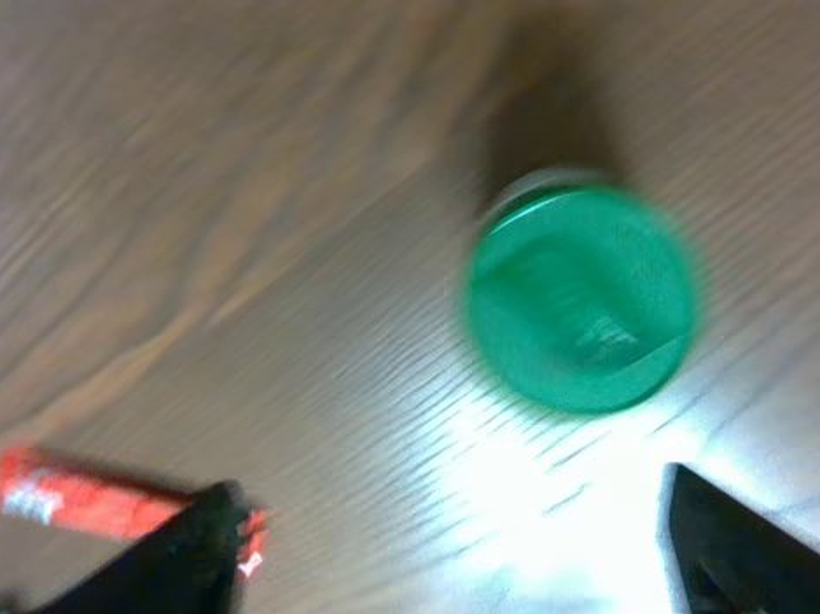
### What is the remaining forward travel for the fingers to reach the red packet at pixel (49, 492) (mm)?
171mm

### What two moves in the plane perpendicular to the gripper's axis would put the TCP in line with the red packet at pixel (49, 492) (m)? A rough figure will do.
left 0.22m; down 0.15m

